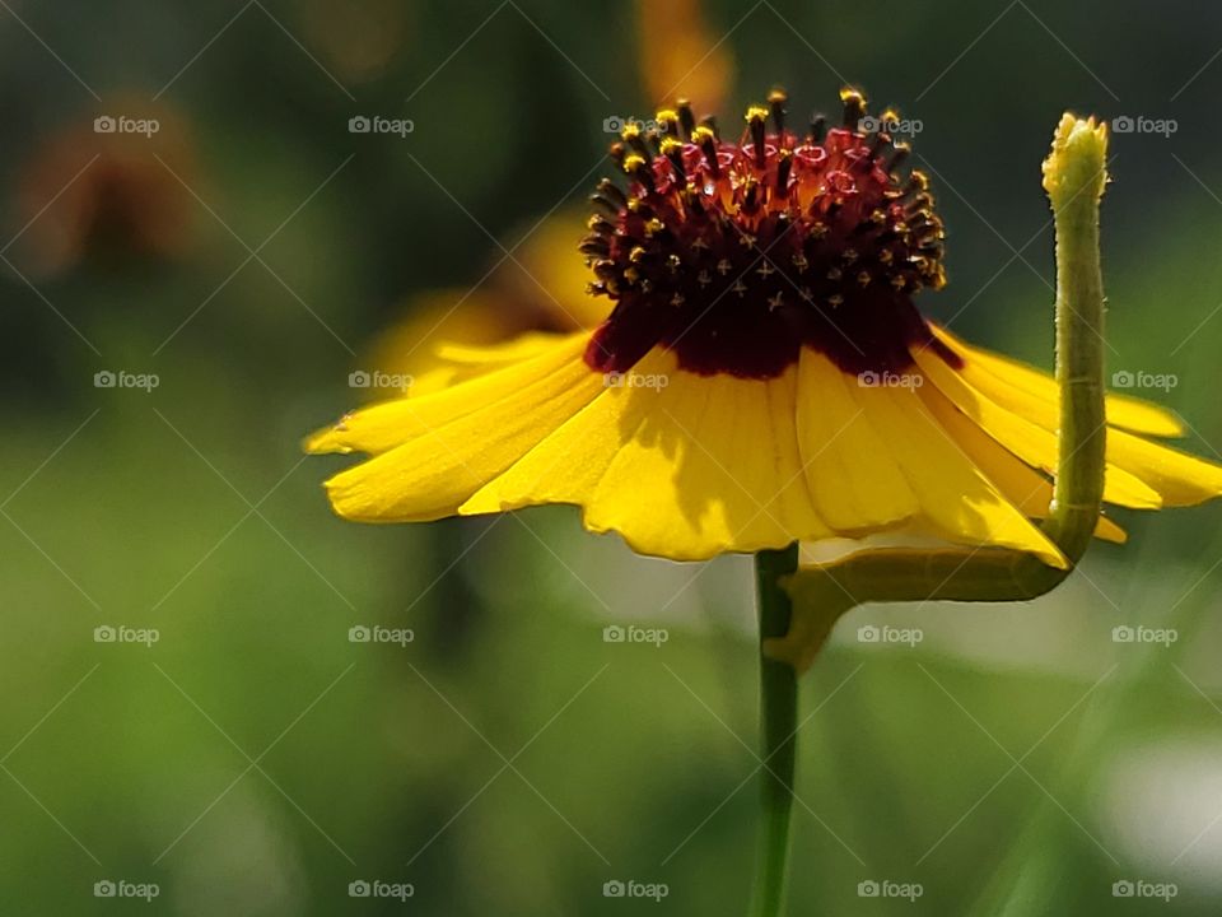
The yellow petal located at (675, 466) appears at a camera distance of 2.3 inches.
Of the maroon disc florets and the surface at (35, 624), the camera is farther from the surface at (35, 624).
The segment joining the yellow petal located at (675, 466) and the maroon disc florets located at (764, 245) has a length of 0.4 inches.
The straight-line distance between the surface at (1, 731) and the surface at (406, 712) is 0.7 inches.
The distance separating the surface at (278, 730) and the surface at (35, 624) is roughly 0.5 inches.
